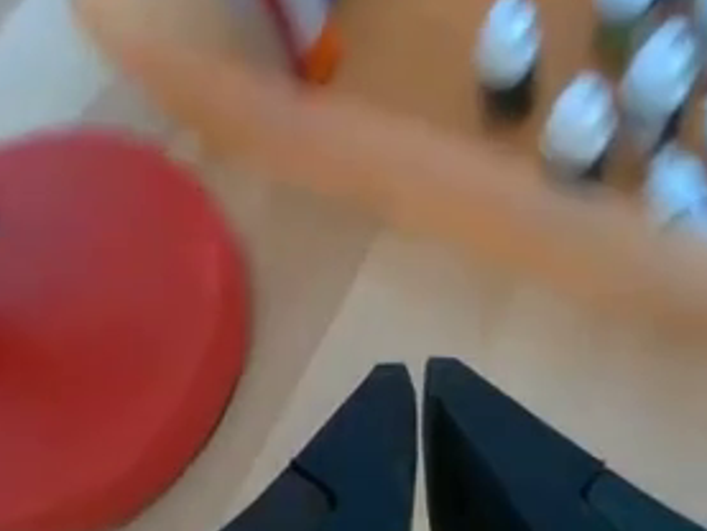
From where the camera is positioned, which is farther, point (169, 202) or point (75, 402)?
point (169, 202)

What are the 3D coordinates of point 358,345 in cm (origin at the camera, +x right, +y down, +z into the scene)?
(0.1, 2.5, 25.9)

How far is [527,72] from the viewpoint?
0.266 metres

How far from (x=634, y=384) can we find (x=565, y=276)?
36 mm

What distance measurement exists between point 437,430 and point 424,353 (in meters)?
0.166

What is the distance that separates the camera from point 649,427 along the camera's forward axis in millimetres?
233

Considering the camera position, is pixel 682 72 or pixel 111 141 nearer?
pixel 682 72

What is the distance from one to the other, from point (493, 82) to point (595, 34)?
4.1 centimetres

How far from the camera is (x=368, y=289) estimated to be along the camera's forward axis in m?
0.268

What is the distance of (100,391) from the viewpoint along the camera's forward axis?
0.235m

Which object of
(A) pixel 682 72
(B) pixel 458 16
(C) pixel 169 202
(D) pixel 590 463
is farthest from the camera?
(B) pixel 458 16

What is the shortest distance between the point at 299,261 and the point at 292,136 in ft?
0.148

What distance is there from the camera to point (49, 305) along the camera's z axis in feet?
0.815

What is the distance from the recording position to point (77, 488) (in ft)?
0.727

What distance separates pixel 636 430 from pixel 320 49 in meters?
0.162

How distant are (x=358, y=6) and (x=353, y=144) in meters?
0.121

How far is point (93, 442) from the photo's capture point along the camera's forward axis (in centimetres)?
22.8

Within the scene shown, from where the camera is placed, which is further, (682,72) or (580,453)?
(682,72)

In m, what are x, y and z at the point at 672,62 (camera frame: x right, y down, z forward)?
(0.091, -0.058, 0.239)

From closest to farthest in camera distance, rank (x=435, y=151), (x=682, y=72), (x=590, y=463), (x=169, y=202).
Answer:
(x=590, y=463) → (x=435, y=151) → (x=682, y=72) → (x=169, y=202)

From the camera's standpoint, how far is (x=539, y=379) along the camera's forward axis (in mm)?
245

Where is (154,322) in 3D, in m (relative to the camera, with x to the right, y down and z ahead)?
(-0.060, 0.017, 0.244)

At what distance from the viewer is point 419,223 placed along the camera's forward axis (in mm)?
269
